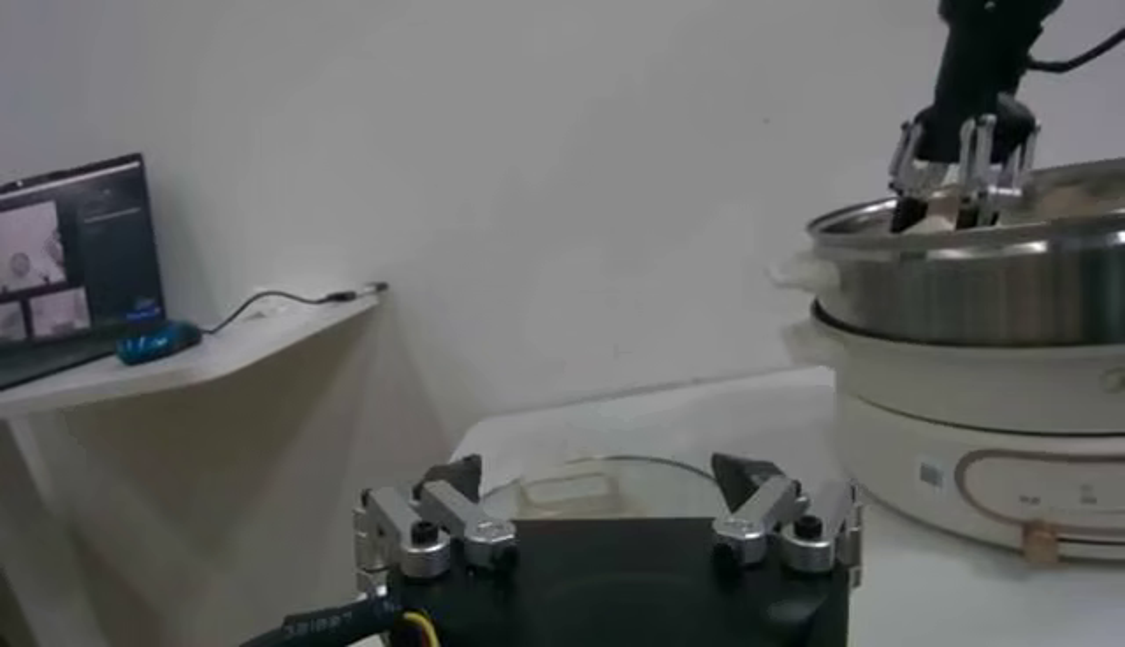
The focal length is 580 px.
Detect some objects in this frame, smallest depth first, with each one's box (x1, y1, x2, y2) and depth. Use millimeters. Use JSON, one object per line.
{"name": "white electric steamer pot", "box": [772, 160, 1125, 561], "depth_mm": 355}
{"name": "blue computer mouse", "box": [116, 320, 202, 366], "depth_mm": 600}
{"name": "black laptop", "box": [0, 155, 165, 389], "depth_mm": 819}

